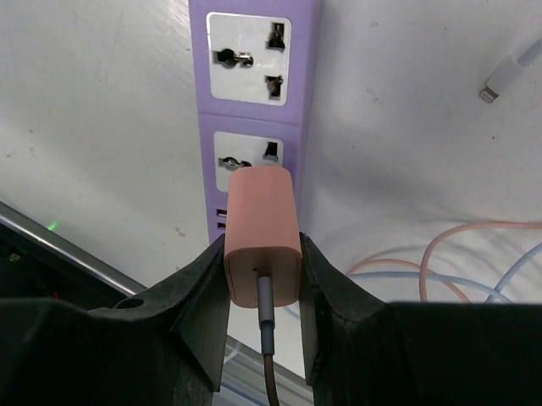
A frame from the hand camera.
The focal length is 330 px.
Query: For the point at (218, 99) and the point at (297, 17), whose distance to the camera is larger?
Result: The point at (218, 99)
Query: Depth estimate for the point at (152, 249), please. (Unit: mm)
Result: Roughly 261 mm
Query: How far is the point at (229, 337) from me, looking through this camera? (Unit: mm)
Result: Roughly 60 mm
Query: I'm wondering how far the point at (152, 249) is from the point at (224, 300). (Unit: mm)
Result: Roughly 204 mm
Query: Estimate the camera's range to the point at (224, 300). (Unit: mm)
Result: Roughly 77 mm
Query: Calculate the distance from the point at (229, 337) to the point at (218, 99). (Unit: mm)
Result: Roughly 112 mm
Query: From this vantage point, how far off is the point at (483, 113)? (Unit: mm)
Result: Roughly 154 mm
